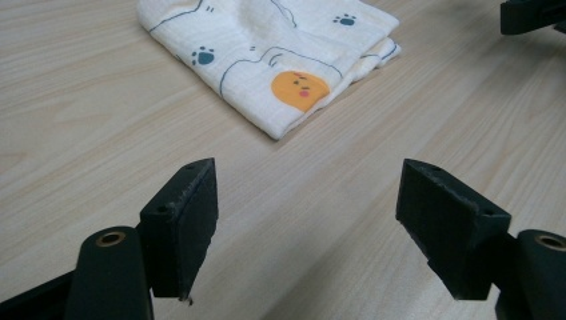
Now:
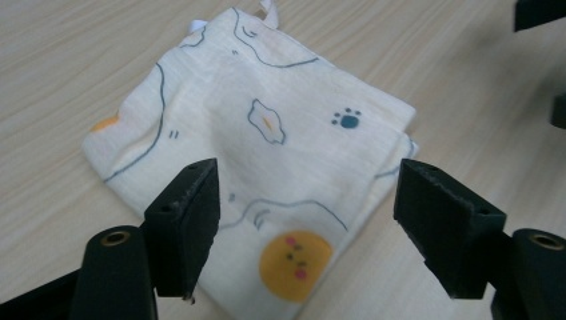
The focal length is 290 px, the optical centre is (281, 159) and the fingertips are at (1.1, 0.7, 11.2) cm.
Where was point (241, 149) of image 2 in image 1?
[263, 17]
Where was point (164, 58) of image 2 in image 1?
out of view
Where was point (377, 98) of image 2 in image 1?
[369, 10]
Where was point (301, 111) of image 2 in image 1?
[310, 12]
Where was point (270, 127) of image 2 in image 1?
[286, 17]
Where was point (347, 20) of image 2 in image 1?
out of view
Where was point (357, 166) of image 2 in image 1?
[351, 44]
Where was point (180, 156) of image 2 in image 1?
[214, 23]
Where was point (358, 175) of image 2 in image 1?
[352, 47]
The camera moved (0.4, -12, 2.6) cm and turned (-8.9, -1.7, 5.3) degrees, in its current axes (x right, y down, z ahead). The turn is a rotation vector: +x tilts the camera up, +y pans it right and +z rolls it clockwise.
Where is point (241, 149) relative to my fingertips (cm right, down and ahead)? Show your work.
Same point in image 1: (263, 17)
Lens distortion: small
With the camera's turn undone = (263, 17) rotated by (8.9, 1.7, -5.3) degrees = (254, -41)
Disparity in y = -41 - 149 = -190 px
Pixels from centre = -41 - 159 = -200 px
Depth = (focal length * move down - pixels from centre * move ahead) / disparity = (290 * (-12) - (-200) * 2.6) / (-190) = (-3480 - (-520)) / (-190) = -2960 / (-190) = 15.6 cm
Right of the camera = (x - centre x) * depth / focal length = (241 - 281) * 15.6 / 290 = -2.2 cm
Down from the camera = (y - centre y) * depth / focal length = (149 - 159) * 15.6 / 290 = -0.5 cm
Offset = (right, down, depth) - fingertips = (-2.2, -0.5, 15.6) - (1.1, 0.7, 11.2) = (-3.3, -1.2, 4.4) cm
Between the fingers? no
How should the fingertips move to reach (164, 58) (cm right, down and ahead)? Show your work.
Same point in image 1: out of view, so can't triangulate
Depth by eye: about 17.7 cm
Right of the camera = (x - centre x) * depth / focal length = (164 - 281) * 17.7 / 290 = -7.1 cm
Down from the camera = (y - centre y) * depth / focal length = (58 - 159) * 17.7 / 290 = -6.2 cm
Offset = (right, down, depth) - fingertips = (-7.1, -6.2, 17.7) - (1.1, 0.7, 11.2) = (-8.2, -6.9, 6.5) cm
Between the fingers? no
